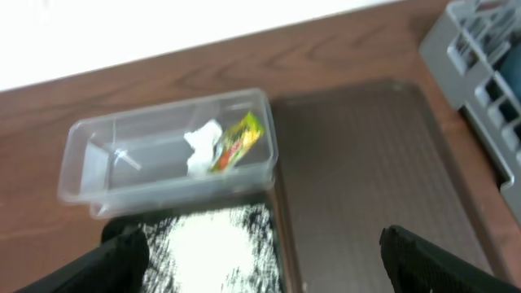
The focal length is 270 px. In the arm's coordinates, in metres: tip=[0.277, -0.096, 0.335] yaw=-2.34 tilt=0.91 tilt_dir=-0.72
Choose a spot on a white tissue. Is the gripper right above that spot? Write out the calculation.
White tissue: pixel (202, 146)
Spot straight below the gripper: (273, 267)
Error right in the image ≈ -0.123 m
Error up in the image ≈ 0.192 m
Image right, in the arm's axes = (cos(yaw), sin(yaw)) = (cos(-2.34), sin(-2.34)) = (-0.696, -0.718)
Image up, in the arm's axes = (-sin(yaw), cos(yaw)) = (0.718, -0.696)
Move = error right × image right + error up × image up = -0.123 × (-0.696, -0.718) + 0.192 × (0.718, -0.696) = (0.223, -0.045) m
New position = tip + move = (0.277, -0.096) + (0.223, -0.045) = (0.500, -0.141) m
Length of the move = √(0.223² + (-0.045)²) = 0.227 m
Lined up (within 0.02 m)? 0.227 ≥ 0.02, so no
